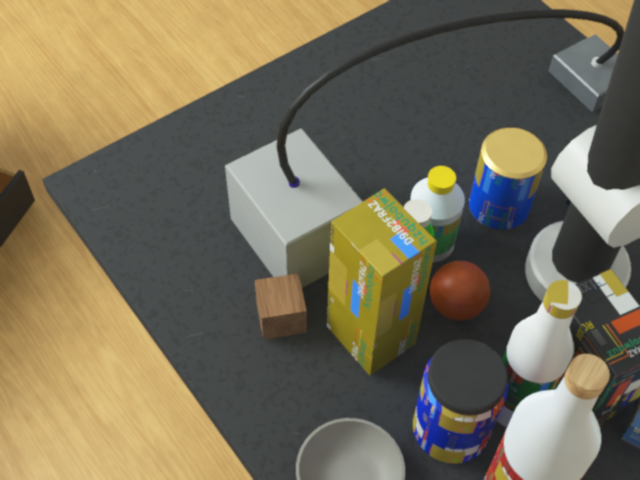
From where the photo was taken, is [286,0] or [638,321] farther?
[286,0]

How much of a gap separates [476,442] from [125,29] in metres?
1.760

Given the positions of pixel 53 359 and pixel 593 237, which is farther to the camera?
pixel 53 359

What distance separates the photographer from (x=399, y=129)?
1.244 meters

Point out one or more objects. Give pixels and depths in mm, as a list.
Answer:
- cube (280, 306): 1038 mm
- bottle (540, 347): 884 mm

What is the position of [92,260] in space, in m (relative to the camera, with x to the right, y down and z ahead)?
(-0.482, 0.043, 2.028)

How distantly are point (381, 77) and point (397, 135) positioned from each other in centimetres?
10.3

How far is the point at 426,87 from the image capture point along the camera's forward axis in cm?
128.6

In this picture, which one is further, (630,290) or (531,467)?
(630,290)

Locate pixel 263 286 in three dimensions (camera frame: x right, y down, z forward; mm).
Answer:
(-62, 51, 1052)

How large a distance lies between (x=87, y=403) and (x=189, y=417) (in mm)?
201

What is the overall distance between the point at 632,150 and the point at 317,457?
43.4cm

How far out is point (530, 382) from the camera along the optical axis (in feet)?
3.023

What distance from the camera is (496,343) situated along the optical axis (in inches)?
42.18

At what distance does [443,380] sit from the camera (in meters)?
0.899

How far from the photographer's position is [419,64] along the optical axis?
1309 millimetres

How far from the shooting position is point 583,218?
3.255ft

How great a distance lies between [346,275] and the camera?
37.34 inches
